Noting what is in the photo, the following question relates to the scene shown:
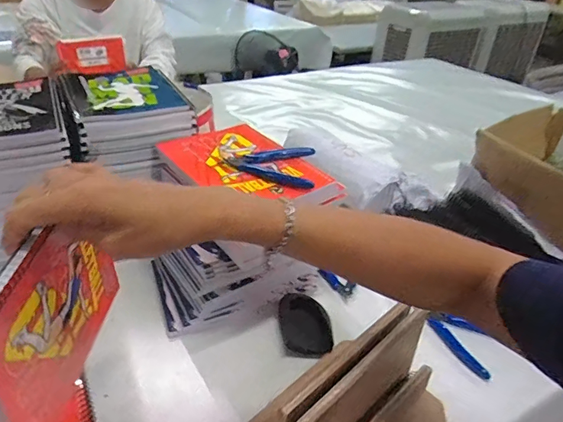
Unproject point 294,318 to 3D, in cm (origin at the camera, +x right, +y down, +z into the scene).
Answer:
(1.5, 13.6, 55.4)

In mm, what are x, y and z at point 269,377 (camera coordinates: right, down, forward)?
(-14, 193, 505)

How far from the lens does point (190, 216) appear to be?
293 millimetres

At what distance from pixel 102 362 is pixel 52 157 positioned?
0.256 metres

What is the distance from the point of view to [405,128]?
3.735ft

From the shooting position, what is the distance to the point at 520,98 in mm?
1330

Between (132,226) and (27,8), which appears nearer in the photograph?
(132,226)

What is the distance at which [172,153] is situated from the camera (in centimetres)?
54.7

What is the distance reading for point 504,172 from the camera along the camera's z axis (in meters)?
0.719

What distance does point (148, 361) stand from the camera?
1.695 feet

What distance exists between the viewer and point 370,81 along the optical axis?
1.385 metres

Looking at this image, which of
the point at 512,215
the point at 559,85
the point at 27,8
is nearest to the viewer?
the point at 512,215

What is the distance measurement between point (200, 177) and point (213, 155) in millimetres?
58

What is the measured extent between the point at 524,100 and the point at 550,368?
1243mm

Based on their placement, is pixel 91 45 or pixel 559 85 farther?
pixel 559 85

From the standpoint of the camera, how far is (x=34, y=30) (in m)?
1.084

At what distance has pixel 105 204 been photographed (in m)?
0.277

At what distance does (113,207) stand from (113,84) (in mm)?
422

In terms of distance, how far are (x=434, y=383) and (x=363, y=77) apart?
1072mm

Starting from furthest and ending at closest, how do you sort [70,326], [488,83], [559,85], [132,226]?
[559,85]
[488,83]
[70,326]
[132,226]

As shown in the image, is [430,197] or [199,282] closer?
[199,282]

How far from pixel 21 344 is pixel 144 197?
0.406 feet

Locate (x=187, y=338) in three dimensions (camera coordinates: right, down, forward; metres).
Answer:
(-0.118, 0.158, 0.535)
